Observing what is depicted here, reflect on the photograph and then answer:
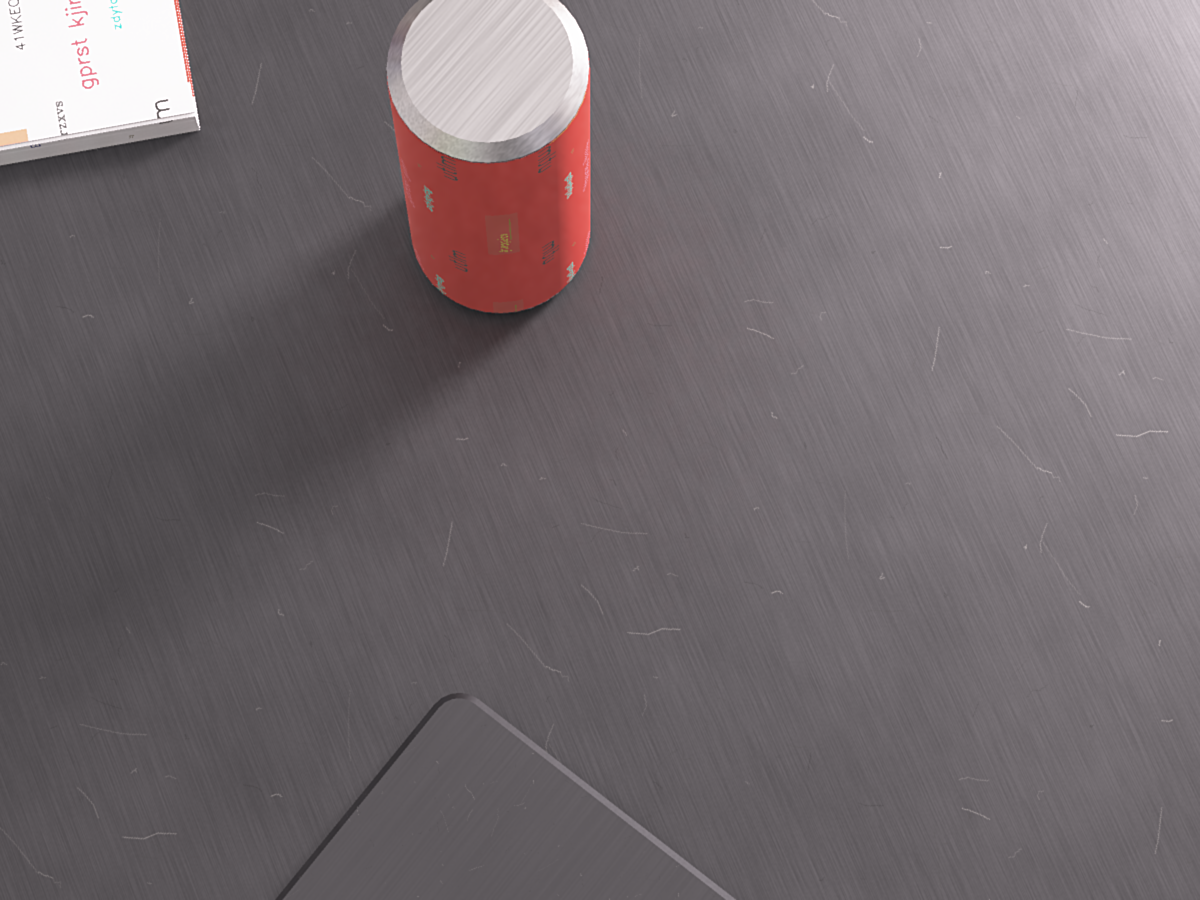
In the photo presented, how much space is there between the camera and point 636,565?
1.00m

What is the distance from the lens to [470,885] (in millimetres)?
959

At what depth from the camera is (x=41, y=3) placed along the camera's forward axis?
103.1 cm

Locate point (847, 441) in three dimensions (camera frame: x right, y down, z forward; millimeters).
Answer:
(73, -2, 1007)

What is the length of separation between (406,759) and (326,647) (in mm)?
44

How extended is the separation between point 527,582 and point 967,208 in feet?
0.57

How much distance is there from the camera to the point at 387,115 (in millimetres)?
1035

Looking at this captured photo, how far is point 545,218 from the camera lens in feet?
3.10

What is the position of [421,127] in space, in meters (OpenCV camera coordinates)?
(-0.046, -0.084, 0.893)

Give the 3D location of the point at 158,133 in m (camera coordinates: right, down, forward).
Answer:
(-0.132, -0.095, 1.030)

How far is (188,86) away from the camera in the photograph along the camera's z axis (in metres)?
1.02

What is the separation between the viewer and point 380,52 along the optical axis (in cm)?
104.0

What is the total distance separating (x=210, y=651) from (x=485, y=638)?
3.12 inches

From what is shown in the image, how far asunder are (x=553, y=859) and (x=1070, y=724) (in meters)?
0.15

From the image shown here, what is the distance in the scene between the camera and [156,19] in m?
1.03

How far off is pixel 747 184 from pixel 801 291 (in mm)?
37

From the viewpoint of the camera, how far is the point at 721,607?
0.99 m

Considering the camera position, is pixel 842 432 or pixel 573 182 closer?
pixel 573 182

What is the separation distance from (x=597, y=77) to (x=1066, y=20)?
0.472 feet
